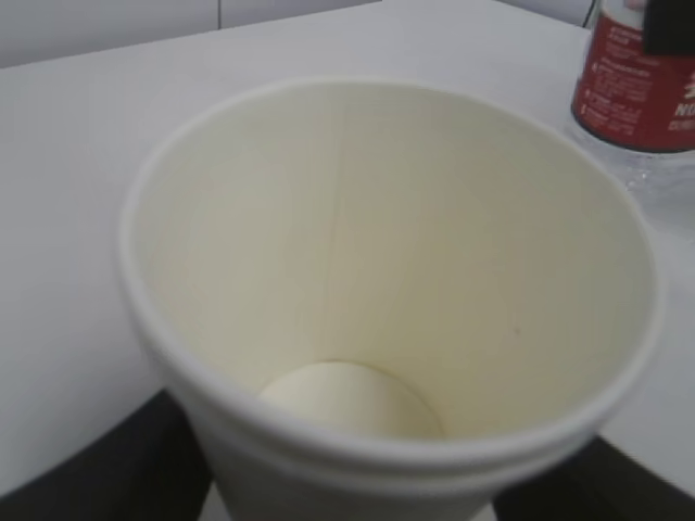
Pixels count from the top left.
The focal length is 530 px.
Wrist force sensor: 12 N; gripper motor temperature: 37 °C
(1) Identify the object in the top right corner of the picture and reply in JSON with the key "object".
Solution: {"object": "red can"}
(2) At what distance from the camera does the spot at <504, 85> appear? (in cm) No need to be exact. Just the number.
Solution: 44
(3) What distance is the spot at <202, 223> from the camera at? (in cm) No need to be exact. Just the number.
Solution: 9
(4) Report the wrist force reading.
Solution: 12 N
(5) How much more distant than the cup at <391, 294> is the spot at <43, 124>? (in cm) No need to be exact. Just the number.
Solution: 15
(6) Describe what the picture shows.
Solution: An empty off-white paper cup is seen close up from above, with dark gripper parts around it, a pale surface behind it and a red can with white lettering in the background.
